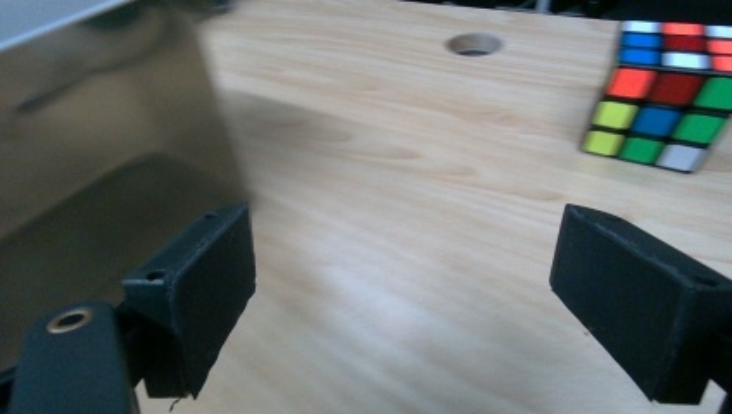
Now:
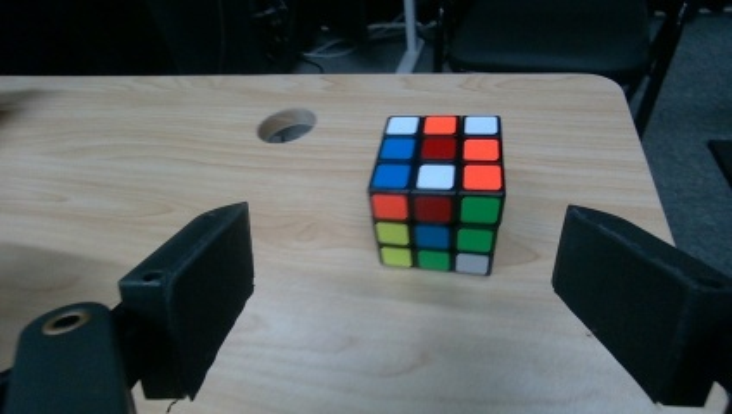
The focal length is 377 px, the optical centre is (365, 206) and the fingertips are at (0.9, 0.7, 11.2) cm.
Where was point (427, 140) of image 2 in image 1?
[670, 37]
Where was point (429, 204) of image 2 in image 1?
[675, 83]
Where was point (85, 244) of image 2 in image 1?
[306, 100]
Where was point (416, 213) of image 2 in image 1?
[656, 92]
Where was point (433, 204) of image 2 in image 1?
[680, 83]
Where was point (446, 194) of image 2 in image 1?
[697, 72]
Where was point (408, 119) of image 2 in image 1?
[648, 24]
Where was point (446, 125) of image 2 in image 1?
[689, 28]
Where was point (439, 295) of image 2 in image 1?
[636, 179]
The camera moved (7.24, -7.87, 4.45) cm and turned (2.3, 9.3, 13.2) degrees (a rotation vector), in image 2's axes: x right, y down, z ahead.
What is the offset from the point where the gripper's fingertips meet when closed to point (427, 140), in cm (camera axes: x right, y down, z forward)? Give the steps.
In image 1: (670, 37)
Lens distortion: small
Without the rotation = (670, 37) rotated by (-2.3, -9.3, -13.2) degrees = (538, 19)
Parallax in y = 19 - 140 = -121 px
Pixels from centre = 19 - 206 = -187 px
Depth = (focal length · move down - pixels from centre · move ahead) / parallax = (377 · (-7.87) - (-187) · 4.45) / (-121) = (-2966.99 - (-832.15)) / (-121) = -2134.84 / (-121) = 17.6 cm
Right of the camera = (x - centre x) · depth / focal length = (427 - 365) · 17.6 / 377 = 2.9 cm
Down from the camera = (y - centre y) · depth / focal length = (140 - 206) · 17.6 / 377 = -3.1 cm
From the fingertips = (right, down, depth) - fingertips = (2.9, -3.1, 17.6) - (0.9, 0.7, 11.2) = (2.0, -3.8, 6.4) cm
If I closed now, would that point be between the fingertips? no
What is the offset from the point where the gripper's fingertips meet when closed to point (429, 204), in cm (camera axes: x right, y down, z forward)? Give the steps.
In image 1: (675, 83)
Lens distortion: small
Without the rotation = (675, 83) rotated by (-2.3, -9.3, -13.2) degrees = (552, 58)
Parallax in y = 58 - 204 = -146 px
Pixels from centre = 58 - 206 = -148 px
Depth = (focal length · move down - pixels from centre · move ahead) / parallax = (377 · (-7.87) - (-148) · 4.45) / (-146) = (-2966.99 - (-658.6)) / (-146) = -2308.39 / (-146) = 15.8 cm
Right of the camera = (x - centre x) · depth / focal length = (429 - 365) · 15.8 / 377 = 2.7 cm
Down from the camera = (y - centre y) · depth / focal length = (204 - 206) · 15.8 / 377 = -0.1 cm
From the fingertips = (right, down, depth) - fingertips = (2.7, -0.1, 15.8) - (0.9, 0.7, 11.2) = (1.8, -0.8, 4.6) cm
If I closed now, would that point be between the fingertips? no
